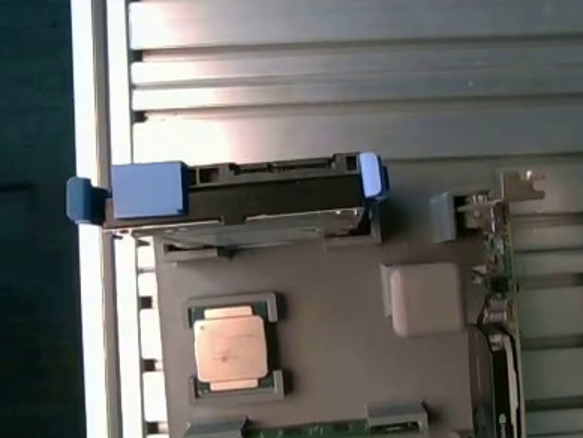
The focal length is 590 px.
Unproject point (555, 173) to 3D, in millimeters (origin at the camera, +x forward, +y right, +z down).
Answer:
(373, 173, -30)

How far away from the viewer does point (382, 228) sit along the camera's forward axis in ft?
1.221

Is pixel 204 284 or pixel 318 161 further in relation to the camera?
pixel 204 284

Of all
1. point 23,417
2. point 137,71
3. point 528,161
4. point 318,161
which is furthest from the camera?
point 23,417

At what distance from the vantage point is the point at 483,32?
386mm

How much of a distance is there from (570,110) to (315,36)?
17.6cm

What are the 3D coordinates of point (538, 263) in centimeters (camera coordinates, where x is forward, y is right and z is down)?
(36.9, 16.1, 2.9)

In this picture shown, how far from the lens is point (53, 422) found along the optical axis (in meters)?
1.228

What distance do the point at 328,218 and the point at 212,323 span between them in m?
0.146

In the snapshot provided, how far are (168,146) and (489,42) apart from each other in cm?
22.3

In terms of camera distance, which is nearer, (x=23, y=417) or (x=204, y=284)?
(x=204, y=284)

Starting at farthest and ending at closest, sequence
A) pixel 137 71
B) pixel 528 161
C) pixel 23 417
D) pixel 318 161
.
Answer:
pixel 23 417 > pixel 137 71 > pixel 528 161 > pixel 318 161

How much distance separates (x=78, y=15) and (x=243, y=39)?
109 mm

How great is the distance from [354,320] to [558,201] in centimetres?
15.5

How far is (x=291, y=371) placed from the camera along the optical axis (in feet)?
1.206

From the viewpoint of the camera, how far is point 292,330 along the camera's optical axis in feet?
1.213

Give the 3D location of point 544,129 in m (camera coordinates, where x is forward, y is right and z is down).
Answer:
(0.377, 0.167, -0.059)

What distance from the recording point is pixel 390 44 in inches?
15.48

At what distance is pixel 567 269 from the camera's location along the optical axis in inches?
14.46

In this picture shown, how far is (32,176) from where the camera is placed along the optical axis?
1.287 meters

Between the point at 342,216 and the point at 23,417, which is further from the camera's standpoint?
the point at 23,417

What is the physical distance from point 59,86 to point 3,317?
49.1cm

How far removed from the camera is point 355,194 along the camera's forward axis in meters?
0.225
